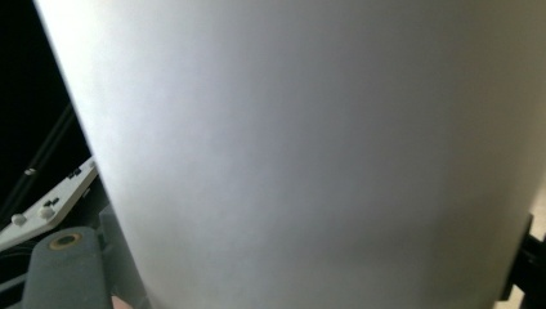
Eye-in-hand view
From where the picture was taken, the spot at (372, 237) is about six centimetres away.
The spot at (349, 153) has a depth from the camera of five centimetres.
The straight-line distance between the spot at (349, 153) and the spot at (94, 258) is six centimetres.
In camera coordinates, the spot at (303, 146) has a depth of five centimetres.
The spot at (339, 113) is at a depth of five centimetres.
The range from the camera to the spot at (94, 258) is six centimetres.
